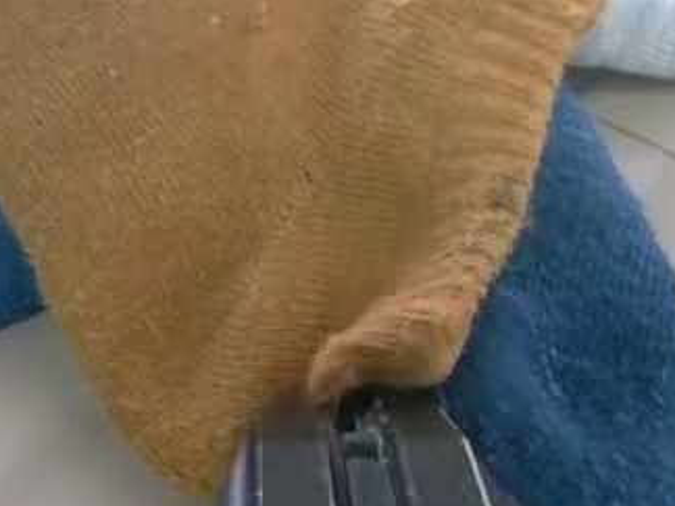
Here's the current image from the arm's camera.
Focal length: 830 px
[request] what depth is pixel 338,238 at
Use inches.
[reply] 4.1 in.
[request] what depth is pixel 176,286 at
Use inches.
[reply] 4.1 in.
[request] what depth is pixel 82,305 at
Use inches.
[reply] 4.2 in.
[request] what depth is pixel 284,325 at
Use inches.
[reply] 3.9 in.
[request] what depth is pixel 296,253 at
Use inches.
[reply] 4.1 in.
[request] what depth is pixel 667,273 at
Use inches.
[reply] 4.7 in.
